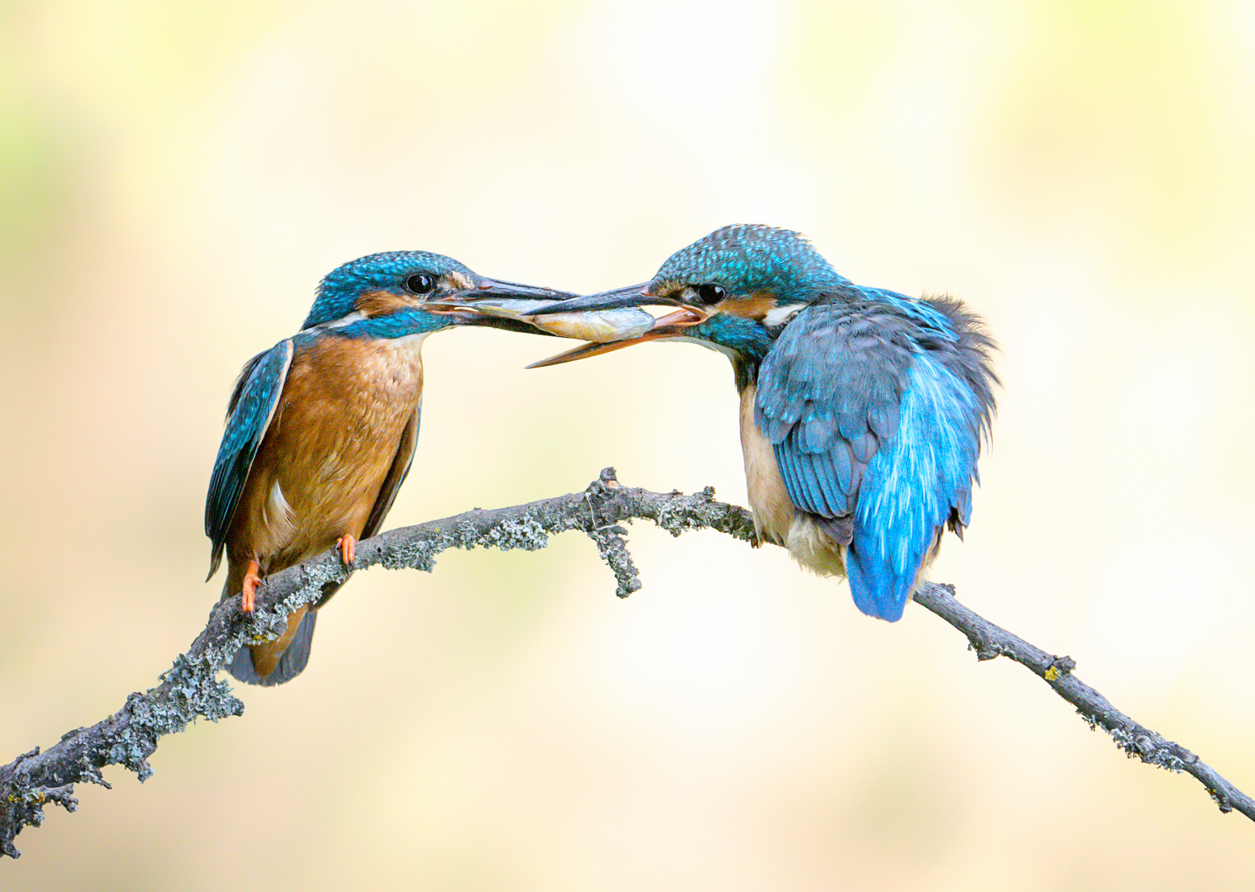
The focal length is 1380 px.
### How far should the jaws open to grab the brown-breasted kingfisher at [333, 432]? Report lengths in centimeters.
I'd estimate 5.6 cm.

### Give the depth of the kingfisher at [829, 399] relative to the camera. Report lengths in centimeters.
Roughly 36.0 cm from the viewpoint.

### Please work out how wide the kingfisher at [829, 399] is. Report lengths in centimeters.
7.2 cm

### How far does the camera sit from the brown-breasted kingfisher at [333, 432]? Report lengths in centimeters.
About 40.1 cm.

